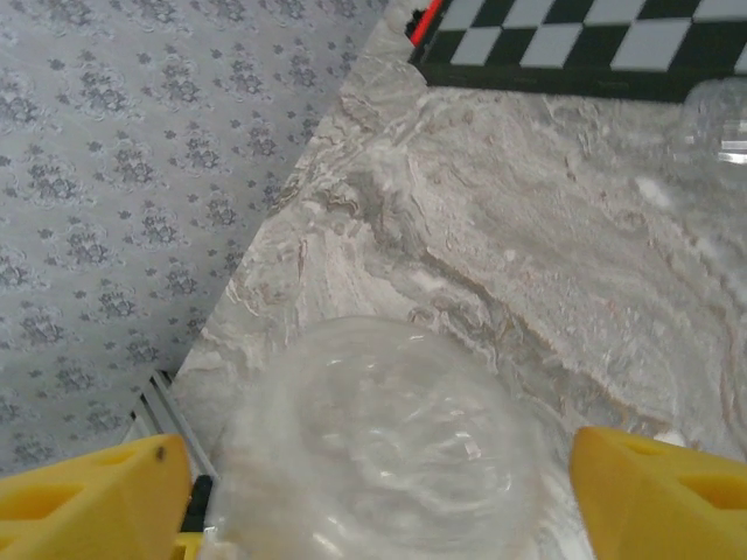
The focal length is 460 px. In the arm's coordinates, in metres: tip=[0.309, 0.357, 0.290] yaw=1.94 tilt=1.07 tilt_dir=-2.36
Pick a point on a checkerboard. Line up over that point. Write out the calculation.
Checkerboard: at (560, 36)
Spot straight below the gripper: (630, 494)
Gap right in the picture ≈ 0.044 m, ignoring height (the point only appears left of the landing spot because of the viewpoint)
Gap up in the picture ≈ 0.346 m
Picture right, in the arm's axes = (cos(yaw), sin(yaw)) = (cos(1.94), sin(1.94)) = (-0.361, 0.933)
Picture up, in the arm's axes = (-sin(yaw), cos(yaw)) = (-0.933, -0.361)
Move = gap right × picture right + gap up × picture up = 0.044 × (-0.361, 0.933) + 0.346 × (-0.933, -0.361) = (-0.339, -0.084) m
Target = tip + move = (0.309, 0.357) + (-0.339, -0.084) = (-0.030, 0.273) m
Length of the move = √((-0.339)² + (-0.084)²) = 0.349 m
Lined up before the move (within 0.02 m)? 0.349 ≥ 0.02, so no
